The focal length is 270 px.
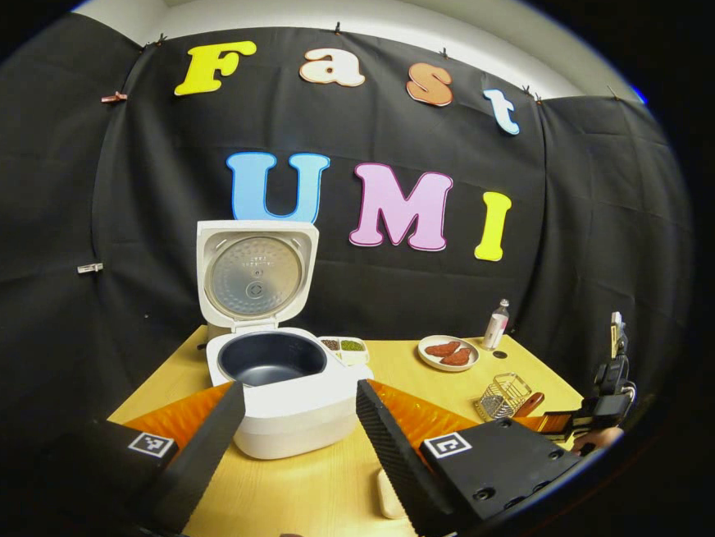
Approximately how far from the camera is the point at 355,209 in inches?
31.92

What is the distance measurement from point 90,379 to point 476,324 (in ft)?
4.837

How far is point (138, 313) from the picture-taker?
2.259ft

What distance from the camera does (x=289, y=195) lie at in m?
0.751

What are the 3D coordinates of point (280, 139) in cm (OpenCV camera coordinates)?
(-21.6, -45.8, 69.8)

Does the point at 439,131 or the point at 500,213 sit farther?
the point at 500,213

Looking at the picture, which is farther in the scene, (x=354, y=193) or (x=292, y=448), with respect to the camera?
(x=354, y=193)

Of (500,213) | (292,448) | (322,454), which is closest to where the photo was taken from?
(292,448)

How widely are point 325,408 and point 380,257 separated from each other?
63.5cm

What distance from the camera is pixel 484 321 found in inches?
37.76

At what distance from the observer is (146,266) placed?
26.33 inches

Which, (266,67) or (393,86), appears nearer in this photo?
(266,67)

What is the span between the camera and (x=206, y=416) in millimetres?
86

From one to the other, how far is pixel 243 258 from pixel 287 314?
0.595ft

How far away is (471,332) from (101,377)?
143.2cm

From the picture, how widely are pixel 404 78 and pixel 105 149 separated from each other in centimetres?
113.7

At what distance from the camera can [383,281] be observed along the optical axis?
2.893ft

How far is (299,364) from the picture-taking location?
513 mm

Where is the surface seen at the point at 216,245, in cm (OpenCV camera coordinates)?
(-23.7, -4.6, 39.5)

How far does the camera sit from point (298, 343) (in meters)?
0.509

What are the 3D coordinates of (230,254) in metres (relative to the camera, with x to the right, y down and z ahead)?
(-0.220, -0.029, 0.420)

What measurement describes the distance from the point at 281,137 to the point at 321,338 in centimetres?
72.4

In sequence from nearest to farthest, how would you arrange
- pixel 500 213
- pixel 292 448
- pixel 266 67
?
pixel 292 448, pixel 266 67, pixel 500 213
